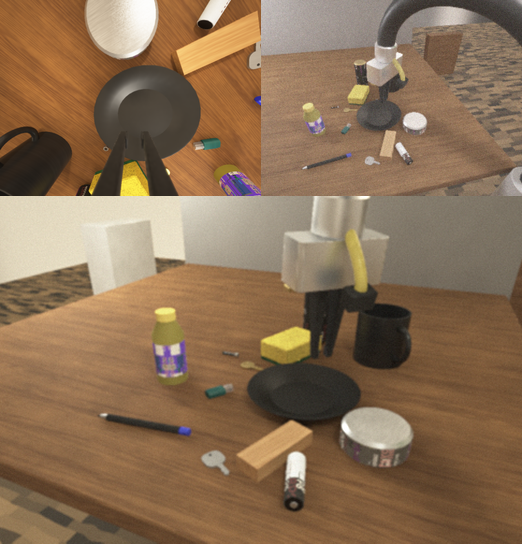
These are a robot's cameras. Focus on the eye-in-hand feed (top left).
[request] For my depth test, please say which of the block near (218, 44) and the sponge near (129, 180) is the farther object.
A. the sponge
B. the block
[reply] A
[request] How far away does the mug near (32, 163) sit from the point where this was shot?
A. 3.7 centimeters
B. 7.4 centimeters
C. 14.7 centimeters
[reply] C
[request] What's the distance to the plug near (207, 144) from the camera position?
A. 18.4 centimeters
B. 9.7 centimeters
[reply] A
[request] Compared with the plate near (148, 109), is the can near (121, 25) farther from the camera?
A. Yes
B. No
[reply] B
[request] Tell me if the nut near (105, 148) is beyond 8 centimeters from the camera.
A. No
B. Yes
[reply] B
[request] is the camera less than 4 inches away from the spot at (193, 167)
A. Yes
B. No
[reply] B
